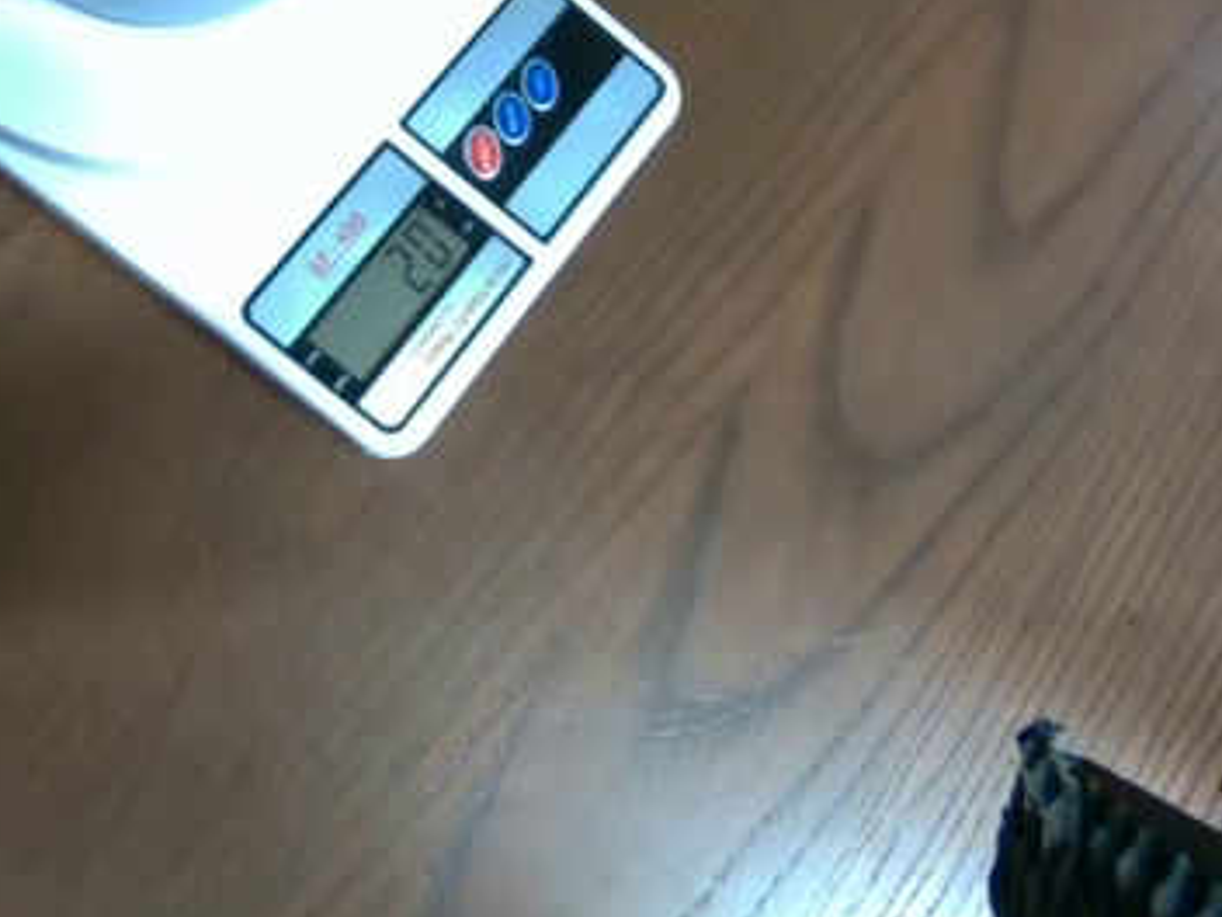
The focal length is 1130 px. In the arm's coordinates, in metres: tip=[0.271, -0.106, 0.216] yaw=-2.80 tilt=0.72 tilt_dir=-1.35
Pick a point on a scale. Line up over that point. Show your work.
Scale: pixel (345, 158)
Going straight down, the gripper lands at: (385, 742)
Gap right in the picture ≈ -0.017 m
Gap up in the picture ≈ 0.161 m
Picture right, in the arm's axes = (cos(yaw), sin(yaw)) = (cos(-2.80), sin(-2.80)) = (-0.942, -0.335)
Picture up, in the arm's axes = (-sin(yaw), cos(yaw)) = (0.335, -0.942)
Move = gap right · picture right + gap up · picture up = -0.017 · (-0.942, -0.335) + 0.161 · (0.335, -0.942) = (0.070, -0.146) m
Goal = tip + move = (0.271, -0.106) + (0.070, -0.146) = (0.341, -0.252) m
Length of the move = √(0.070² + (-0.146)²) = 0.162 m
Lined up already (within 0.02 m)? 0.162 ≥ 0.02, so no
